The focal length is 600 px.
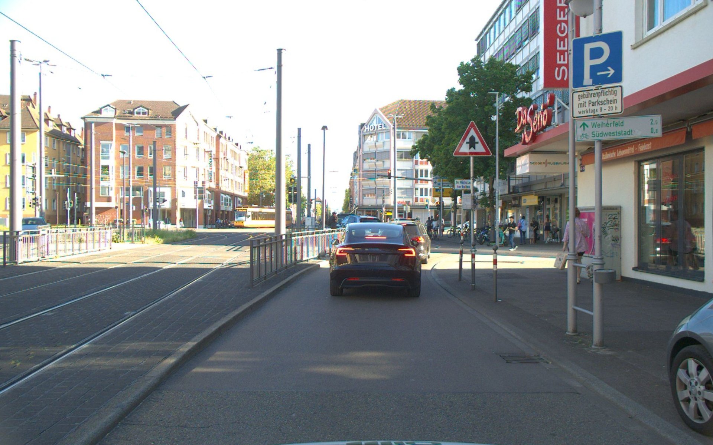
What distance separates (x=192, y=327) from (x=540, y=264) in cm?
1485

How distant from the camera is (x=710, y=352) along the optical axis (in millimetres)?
4255

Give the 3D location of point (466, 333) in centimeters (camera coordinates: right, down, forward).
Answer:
(142, 149, 815)

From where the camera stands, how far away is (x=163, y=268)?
56.8 feet

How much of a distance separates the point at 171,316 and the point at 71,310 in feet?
6.45

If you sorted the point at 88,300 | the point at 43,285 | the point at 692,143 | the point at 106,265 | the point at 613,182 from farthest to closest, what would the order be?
the point at 106,265, the point at 613,182, the point at 43,285, the point at 692,143, the point at 88,300

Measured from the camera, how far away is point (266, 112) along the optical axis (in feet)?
85.7

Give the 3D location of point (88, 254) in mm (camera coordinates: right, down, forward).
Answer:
(-10358, 1306, 22714)

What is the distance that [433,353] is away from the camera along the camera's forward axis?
6.93 m

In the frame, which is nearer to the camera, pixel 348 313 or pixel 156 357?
pixel 156 357

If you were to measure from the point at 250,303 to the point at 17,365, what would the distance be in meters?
4.45

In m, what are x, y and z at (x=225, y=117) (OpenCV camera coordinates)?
(-5.91, -4.17, 25.92)

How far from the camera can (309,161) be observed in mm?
42806

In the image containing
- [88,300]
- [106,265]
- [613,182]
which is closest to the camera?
[88,300]

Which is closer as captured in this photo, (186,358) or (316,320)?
(186,358)

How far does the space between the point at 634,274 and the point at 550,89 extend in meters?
5.45

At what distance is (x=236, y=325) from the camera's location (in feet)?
28.0

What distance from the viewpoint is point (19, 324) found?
8348 mm

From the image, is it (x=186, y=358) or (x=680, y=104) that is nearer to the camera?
(x=186, y=358)

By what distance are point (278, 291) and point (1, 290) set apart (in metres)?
5.53

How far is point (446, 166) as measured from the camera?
3833 cm

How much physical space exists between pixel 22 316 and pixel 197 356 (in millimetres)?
3859

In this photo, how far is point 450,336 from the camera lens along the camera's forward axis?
318 inches
